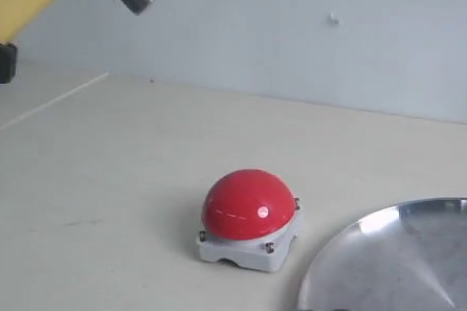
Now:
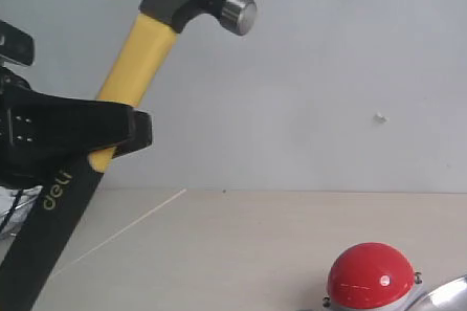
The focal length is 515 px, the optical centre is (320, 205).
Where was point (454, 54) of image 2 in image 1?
out of view
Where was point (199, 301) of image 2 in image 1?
[111, 201]
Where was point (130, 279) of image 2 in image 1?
[33, 167]
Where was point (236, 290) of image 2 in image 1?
[153, 194]
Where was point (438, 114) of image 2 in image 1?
[394, 27]
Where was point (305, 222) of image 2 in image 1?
[237, 128]
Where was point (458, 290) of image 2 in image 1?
[389, 219]
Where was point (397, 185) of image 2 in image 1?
[340, 100]
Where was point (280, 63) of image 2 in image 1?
out of view
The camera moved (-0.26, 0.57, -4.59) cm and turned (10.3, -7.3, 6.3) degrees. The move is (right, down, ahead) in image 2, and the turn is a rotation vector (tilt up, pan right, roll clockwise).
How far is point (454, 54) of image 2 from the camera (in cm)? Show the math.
Match in image 1: out of view, so can't triangulate
Depth ≈ 67.8 cm
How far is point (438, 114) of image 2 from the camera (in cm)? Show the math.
Match in image 1: (394, 27)
Lens distortion: small
Without the rotation = (394, 27) rotated by (-10.3, 7.3, -6.3) degrees = (443, 112)
Shift in x = 443 − 438 = 5 px, too small to triangulate
Depth ≈ 72.9 cm
